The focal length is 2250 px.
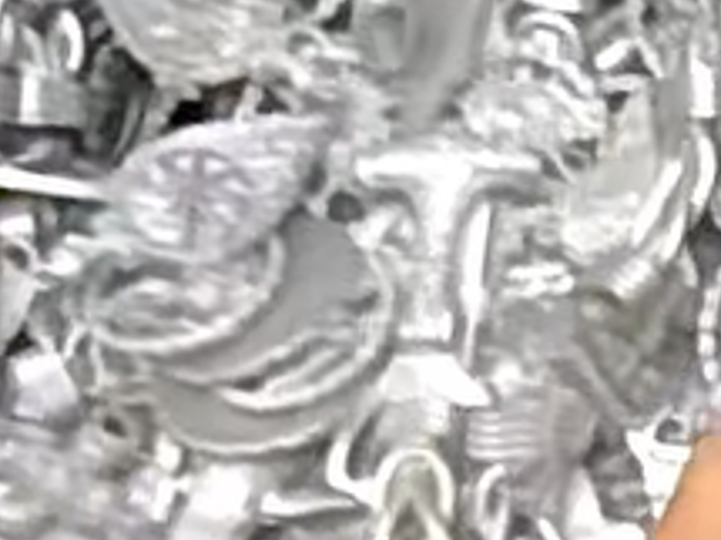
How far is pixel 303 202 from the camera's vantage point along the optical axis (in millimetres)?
402

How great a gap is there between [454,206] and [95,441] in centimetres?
7.4

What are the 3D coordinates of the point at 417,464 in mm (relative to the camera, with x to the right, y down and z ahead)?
(9, 32, 369)

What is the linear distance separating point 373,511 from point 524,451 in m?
0.03

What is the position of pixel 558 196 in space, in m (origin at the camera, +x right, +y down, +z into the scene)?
(0.035, -0.013, 0.394)

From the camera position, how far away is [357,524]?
0.37 metres

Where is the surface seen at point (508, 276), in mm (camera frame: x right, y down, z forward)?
(26, 1, 394)

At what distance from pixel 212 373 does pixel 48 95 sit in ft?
0.21

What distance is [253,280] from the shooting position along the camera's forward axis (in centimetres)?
38.2

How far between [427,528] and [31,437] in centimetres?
7.5

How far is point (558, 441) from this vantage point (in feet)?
1.18

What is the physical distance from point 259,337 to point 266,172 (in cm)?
3.1

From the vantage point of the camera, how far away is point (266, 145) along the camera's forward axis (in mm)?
396

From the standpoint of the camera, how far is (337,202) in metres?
0.41

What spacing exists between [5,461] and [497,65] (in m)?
0.11

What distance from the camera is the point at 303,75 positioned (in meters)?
0.40

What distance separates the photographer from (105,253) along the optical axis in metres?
0.38

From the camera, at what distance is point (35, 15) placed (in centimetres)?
41.1
